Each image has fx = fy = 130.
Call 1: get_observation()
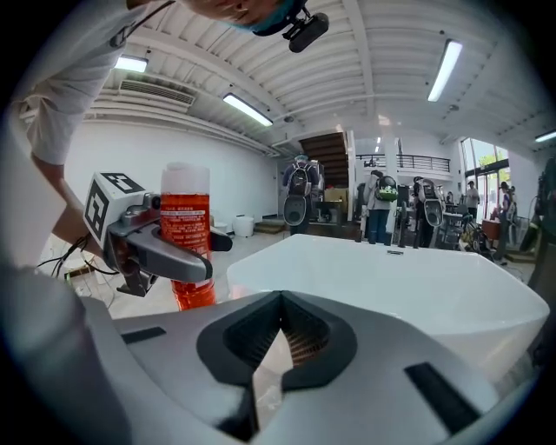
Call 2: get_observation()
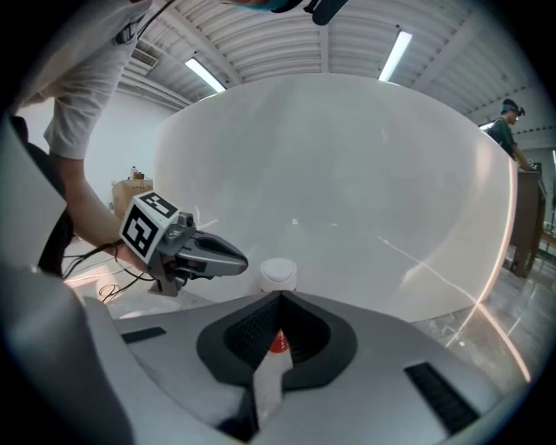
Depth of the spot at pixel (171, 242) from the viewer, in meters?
About 0.13 metres
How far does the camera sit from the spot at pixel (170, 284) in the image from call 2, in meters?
About 0.14 metres
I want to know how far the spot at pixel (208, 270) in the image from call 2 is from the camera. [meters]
About 0.14 metres
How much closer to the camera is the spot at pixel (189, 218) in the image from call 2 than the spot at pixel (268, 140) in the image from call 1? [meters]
3.57 metres
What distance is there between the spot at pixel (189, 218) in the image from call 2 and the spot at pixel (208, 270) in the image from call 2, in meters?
About 0.09 metres
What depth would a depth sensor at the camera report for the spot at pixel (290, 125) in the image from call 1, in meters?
About 3.20 metres
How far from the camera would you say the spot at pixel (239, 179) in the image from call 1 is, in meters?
About 3.67 metres
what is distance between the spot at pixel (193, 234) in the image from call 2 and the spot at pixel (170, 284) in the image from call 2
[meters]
About 0.08 metres
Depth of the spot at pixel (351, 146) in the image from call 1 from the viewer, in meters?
About 2.90 metres
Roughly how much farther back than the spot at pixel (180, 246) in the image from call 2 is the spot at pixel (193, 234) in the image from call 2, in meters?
About 0.04 metres
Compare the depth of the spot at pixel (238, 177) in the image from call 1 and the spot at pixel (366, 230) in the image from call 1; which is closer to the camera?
The spot at pixel (366, 230) in the image from call 1
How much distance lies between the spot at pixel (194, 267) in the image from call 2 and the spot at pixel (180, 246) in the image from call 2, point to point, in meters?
About 0.03 metres
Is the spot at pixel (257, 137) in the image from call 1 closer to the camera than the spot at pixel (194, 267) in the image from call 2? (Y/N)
N
